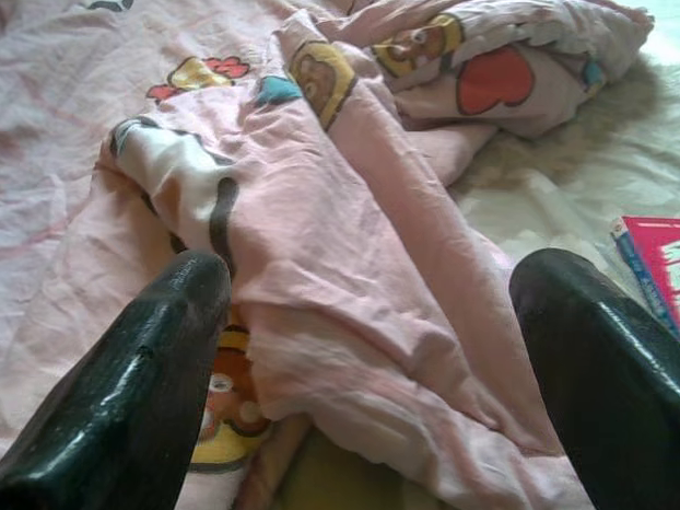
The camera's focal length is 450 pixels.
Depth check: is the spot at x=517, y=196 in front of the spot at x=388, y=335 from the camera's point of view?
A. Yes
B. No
B.
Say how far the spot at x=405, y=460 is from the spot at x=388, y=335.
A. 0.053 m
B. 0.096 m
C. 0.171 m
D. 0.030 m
A.
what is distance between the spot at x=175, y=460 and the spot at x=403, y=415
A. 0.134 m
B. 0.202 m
A.
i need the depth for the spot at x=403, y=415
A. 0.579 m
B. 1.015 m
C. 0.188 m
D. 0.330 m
C.
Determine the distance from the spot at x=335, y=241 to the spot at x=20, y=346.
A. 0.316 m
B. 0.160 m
B.
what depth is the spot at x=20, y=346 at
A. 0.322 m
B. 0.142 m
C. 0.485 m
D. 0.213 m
D.
